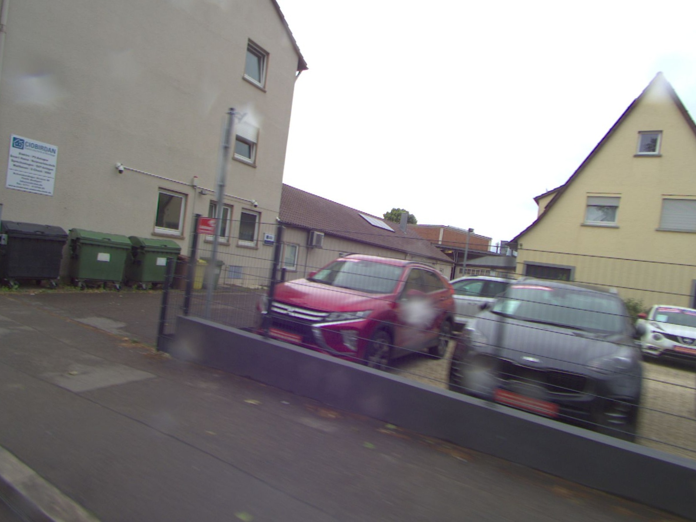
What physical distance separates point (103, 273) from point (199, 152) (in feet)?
17.5

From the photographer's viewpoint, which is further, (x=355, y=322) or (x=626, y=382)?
(x=355, y=322)

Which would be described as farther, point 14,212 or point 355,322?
point 14,212

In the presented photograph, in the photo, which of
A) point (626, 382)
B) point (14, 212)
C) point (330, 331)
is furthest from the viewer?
point (14, 212)

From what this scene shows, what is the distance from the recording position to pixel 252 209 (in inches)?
665

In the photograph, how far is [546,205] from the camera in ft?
76.5

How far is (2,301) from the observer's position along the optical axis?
807 cm

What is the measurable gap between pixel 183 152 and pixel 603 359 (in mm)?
13249

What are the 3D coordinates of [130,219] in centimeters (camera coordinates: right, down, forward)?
(-643, -117, 1258)

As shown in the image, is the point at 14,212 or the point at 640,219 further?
the point at 640,219

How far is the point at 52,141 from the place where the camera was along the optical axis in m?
10.6

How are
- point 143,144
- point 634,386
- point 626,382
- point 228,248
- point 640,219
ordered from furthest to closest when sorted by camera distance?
point 640,219
point 228,248
point 143,144
point 634,386
point 626,382

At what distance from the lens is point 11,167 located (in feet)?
32.6

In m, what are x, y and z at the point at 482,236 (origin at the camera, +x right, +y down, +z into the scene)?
(19.50, -3.41, 63.02)

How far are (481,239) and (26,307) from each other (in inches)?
2407

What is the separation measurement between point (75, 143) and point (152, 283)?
413 cm

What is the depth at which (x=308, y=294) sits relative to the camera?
18.3ft

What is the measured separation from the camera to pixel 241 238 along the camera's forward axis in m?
18.8

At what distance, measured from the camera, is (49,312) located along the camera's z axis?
763 cm

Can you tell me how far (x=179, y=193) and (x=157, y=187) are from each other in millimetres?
836

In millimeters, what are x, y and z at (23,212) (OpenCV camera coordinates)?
(-7830, -1136, 10218)

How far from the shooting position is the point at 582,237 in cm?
1846

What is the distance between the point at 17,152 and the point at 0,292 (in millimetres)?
3381
